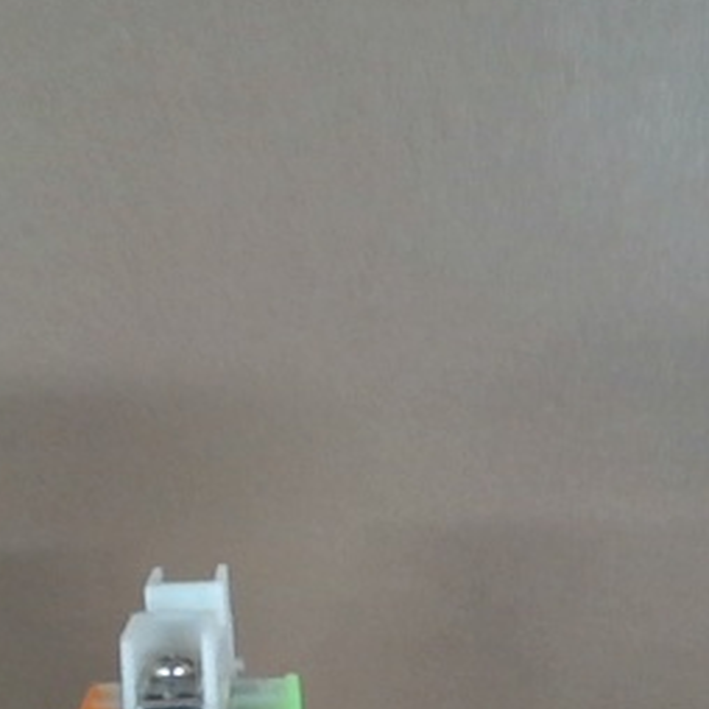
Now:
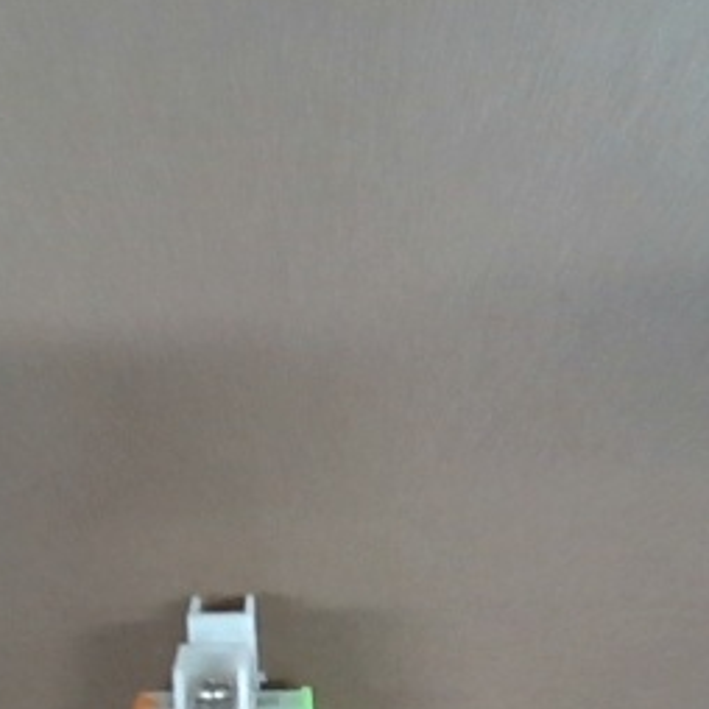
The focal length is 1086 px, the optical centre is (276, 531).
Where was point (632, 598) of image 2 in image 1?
[609, 645]
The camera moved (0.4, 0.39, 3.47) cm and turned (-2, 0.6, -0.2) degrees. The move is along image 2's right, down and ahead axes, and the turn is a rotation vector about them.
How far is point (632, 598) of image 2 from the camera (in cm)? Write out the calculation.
Match in image 1: (609, 645)
Lens distortion: small
Without the rotation = (609, 645) rotated by (2, -0.6, 0.2) degrees = (595, 608)
Shift in x = 595 - 632 = -37 px
Pixels from centre = 595 - 276 = 319 px
Depth = (focal length * move right - pixels from centre * move ahead) / shift = (1086 * 0.4 - 319 * 3.47) / (-37) = (434.4 - 1106.93) / (-37) = -672.53 / (-37) = 18.2 cm
